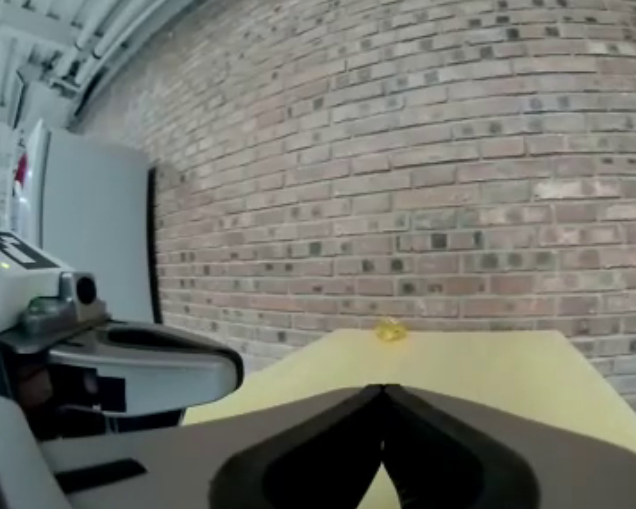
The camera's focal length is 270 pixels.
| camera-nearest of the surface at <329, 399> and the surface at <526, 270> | the surface at <329, 399> |
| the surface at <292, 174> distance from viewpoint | 88 cm |
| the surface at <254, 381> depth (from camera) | 49 cm |
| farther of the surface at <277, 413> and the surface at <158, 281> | the surface at <158, 281> |
